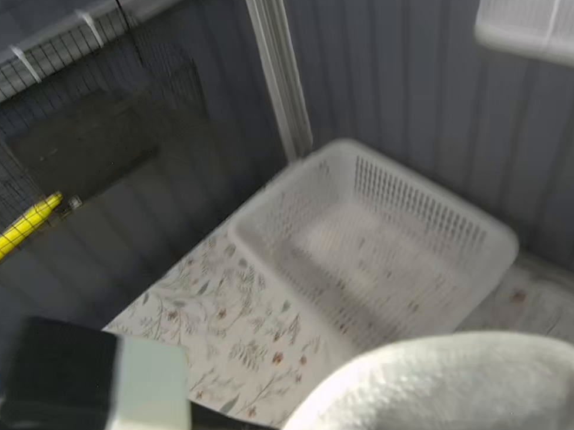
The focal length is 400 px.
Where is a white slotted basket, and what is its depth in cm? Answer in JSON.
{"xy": [393, 258], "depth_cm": 65.3}
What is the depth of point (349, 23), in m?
0.60
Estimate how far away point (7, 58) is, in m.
0.46
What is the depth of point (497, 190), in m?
0.59
